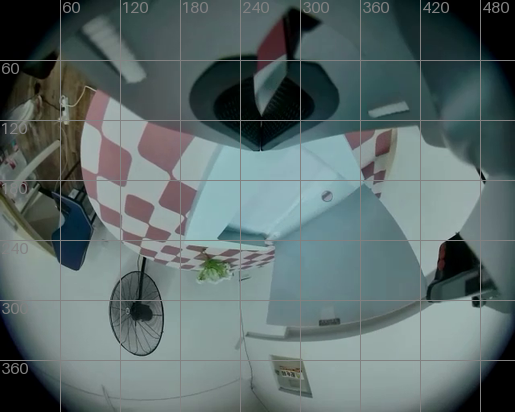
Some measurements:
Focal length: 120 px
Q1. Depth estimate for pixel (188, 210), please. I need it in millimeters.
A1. 241 mm or so.

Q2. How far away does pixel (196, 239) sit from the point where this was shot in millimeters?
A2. About 230 mm.

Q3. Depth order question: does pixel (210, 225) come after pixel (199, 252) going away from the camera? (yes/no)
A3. no

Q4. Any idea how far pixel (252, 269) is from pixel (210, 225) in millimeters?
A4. Roughly 1533 mm.

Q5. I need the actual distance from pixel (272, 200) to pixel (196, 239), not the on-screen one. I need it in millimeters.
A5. It's about 178 mm.

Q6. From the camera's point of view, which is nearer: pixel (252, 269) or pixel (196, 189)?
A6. Pixel (196, 189) is closest.

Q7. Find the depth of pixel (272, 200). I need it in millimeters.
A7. The camera is 262 mm from pixel (272, 200).

